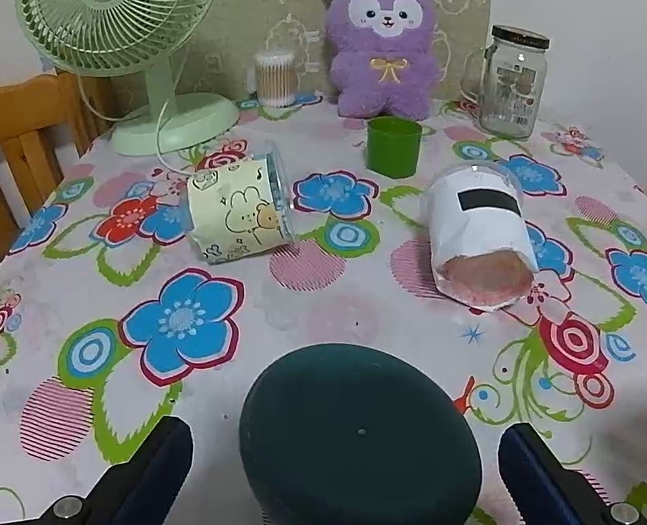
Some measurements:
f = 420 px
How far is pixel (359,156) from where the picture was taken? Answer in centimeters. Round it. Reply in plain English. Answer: That's 43 cm.
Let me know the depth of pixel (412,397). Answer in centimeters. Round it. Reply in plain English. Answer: It's roughly 10 cm from the lens.
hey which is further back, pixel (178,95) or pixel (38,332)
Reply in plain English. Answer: The farther one is pixel (178,95).
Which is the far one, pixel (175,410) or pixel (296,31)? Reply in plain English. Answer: Pixel (296,31) lies farther out.
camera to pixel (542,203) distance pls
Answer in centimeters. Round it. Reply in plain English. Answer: Estimated at 36 cm.
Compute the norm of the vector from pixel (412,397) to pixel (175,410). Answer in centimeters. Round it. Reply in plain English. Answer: ~16 cm
